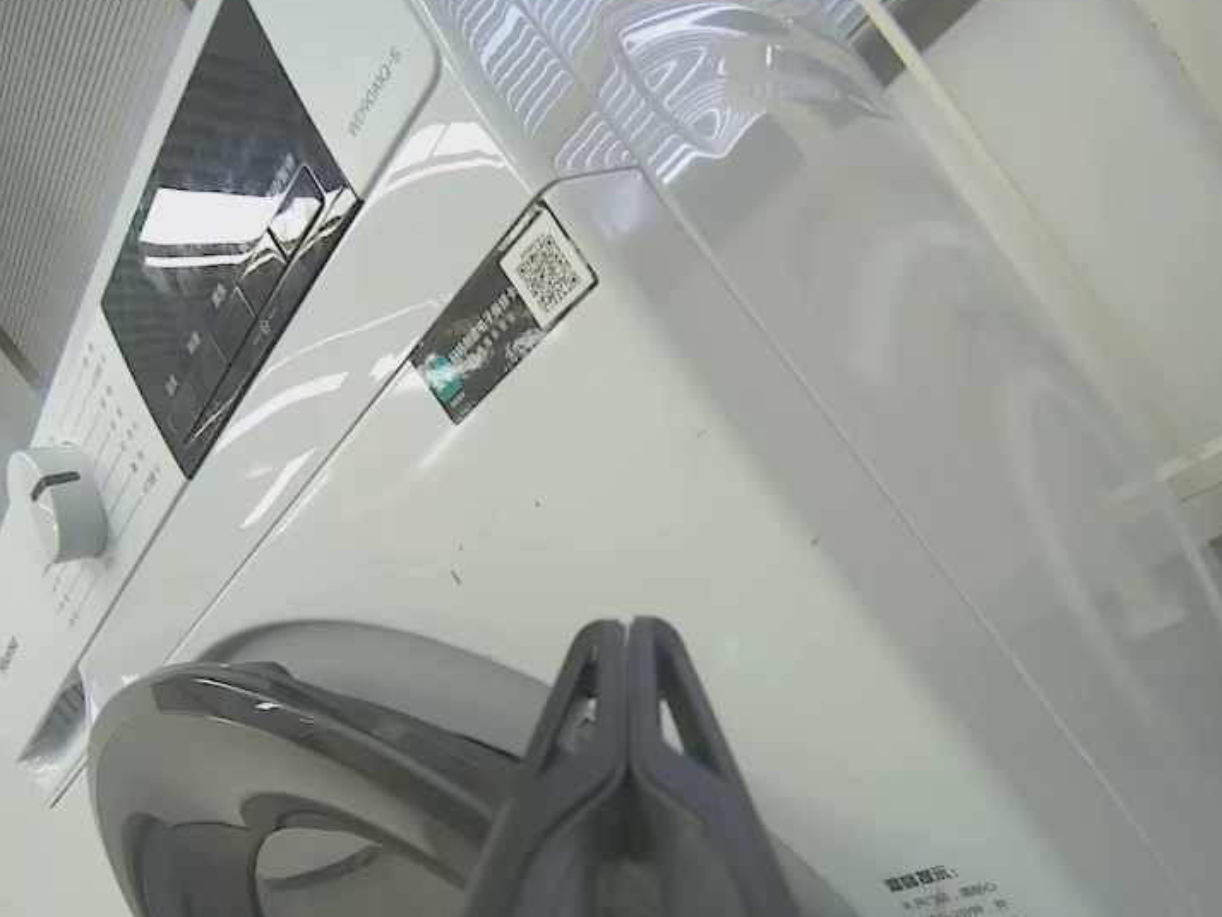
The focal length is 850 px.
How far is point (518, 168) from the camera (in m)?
0.22
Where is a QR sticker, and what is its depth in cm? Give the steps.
Location: (544, 266)
Endpoints: (520, 234), (570, 304)
Apparent size = √((570 - 520)² + (304 - 234)²) = 86 px
Actual size ≈ 2.2 cm
Depth = focal length · actual size / apparent size = 850 · 2.2 / 86 = 21.7 cm
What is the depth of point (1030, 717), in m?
0.24
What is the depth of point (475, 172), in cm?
22.4
